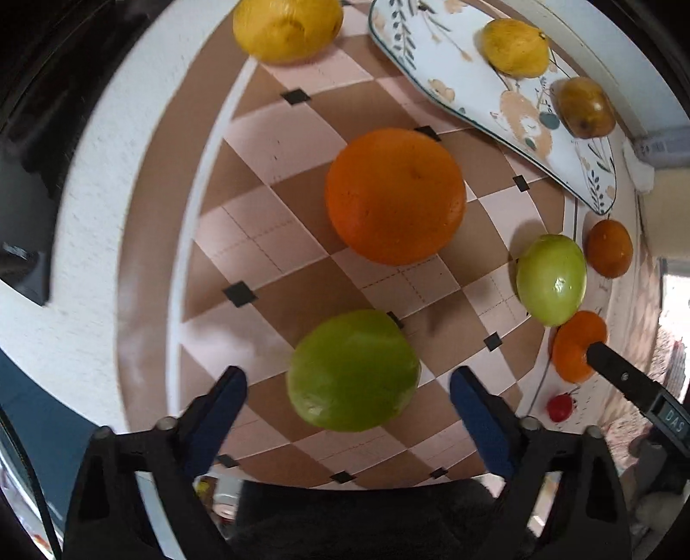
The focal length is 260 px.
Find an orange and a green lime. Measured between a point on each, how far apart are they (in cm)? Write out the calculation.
Orange: at (396, 197), depth ≈ 9.4 cm
Green lime: at (353, 376), depth ≈ 10.4 cm
Offset across the image ≈ 7.2 cm
Depth offset = 10.4 − 9.4 = 1.0 cm
Distance = √(offset across the image² + depth offset²) = √(7.2² + 1.0²) = 7.3 cm
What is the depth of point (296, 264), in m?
0.14
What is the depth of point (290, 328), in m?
0.14
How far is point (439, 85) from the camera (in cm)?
12.8
